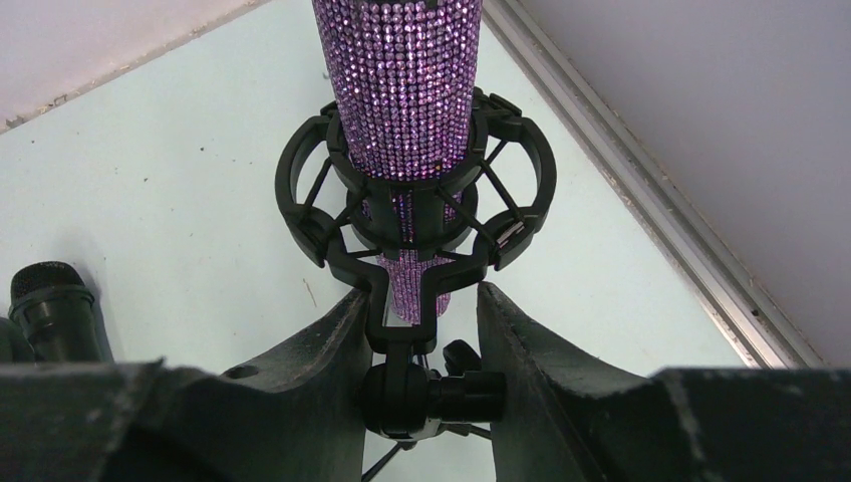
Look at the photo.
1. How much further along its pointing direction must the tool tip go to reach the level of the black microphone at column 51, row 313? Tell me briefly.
3.0 in from the fingertips.
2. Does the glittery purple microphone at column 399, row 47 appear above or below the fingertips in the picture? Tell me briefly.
The glittery purple microphone at column 399, row 47 appears above the fingertips in the picture.
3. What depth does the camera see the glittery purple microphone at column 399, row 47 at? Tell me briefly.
4.3 in from the camera.
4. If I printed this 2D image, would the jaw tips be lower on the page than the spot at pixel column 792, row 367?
No.
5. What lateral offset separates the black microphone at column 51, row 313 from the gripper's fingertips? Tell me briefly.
Should be 10.9 in to the left.
